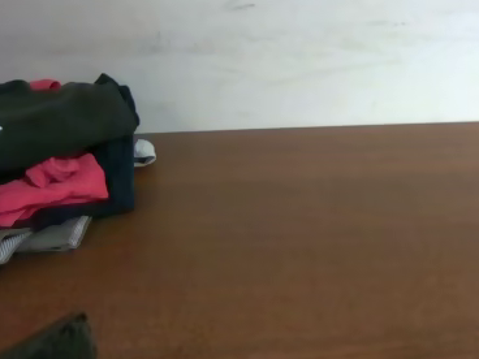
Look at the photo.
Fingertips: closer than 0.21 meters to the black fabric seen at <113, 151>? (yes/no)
No.

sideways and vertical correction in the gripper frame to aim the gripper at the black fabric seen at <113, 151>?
Left by 0.202 meters; down by 0.095 meters.

